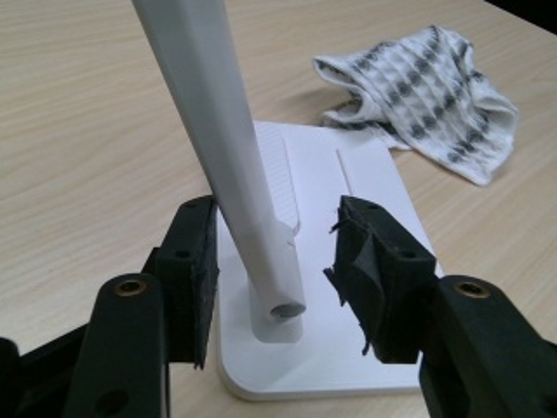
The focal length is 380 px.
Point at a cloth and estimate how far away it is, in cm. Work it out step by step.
Location: (422, 96)
Opposite edges: (331, 55), (515, 127)
Size in the image = √((515 − 331)² + (127 − 55)²) = 198 px
Real size ≈ 14.7 cm
Depth = focal length × real size / size in the image = 380 × 14.7 / 198 = 28.2 cm
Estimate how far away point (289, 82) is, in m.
0.322
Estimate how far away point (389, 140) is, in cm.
28.7
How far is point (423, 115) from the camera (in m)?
0.281
